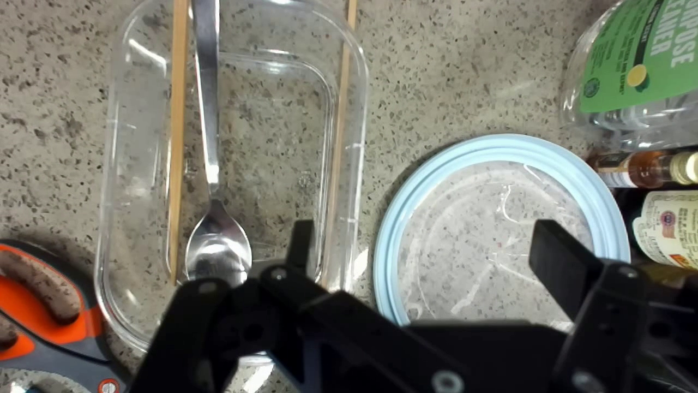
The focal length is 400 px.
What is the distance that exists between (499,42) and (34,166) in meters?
0.321

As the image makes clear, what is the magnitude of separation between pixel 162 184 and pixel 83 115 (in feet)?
0.207

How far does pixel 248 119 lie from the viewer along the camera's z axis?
0.266 meters

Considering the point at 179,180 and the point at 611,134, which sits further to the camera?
the point at 611,134

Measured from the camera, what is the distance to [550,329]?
0.096m

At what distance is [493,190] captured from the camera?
0.292 metres

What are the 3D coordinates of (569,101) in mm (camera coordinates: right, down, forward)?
(159, -70, 293)

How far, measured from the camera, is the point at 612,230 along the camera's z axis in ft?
0.959

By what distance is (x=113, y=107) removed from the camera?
244 millimetres

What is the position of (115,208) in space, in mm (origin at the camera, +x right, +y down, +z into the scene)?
(-150, 7, 253)

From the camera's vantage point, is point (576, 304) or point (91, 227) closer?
point (576, 304)

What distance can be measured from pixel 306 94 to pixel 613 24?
0.207 m

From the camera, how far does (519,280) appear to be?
297 mm

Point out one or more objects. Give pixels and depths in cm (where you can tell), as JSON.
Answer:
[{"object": "clear container", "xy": [291, 146]}, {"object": "blue-rimmed lid", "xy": [390, 229], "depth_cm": 27.6}, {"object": "metal spoon", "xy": [217, 240], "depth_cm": 24.5}]

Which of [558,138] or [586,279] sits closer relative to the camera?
[586,279]

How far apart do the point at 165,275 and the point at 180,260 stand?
0.045 feet

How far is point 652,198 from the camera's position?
27.1cm

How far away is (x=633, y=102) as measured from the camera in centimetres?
23.7
